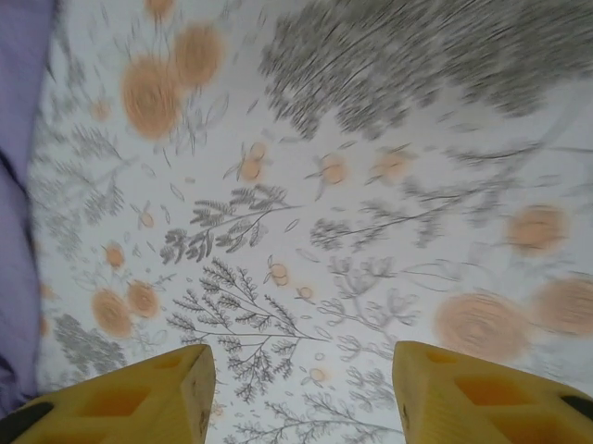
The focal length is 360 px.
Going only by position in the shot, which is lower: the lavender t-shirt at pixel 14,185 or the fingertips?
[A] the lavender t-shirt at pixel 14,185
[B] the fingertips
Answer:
[B] the fingertips
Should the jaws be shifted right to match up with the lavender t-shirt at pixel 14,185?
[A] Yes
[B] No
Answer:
[B] No
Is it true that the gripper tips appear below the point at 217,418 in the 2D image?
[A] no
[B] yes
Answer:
[A] no
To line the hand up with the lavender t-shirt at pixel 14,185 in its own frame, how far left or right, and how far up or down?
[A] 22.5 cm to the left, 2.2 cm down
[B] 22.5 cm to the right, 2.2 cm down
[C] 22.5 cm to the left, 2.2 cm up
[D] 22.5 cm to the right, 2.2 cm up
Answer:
[A] 22.5 cm to the left, 2.2 cm down
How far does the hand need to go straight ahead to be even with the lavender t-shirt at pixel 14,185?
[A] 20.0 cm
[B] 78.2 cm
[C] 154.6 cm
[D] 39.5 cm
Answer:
[A] 20.0 cm
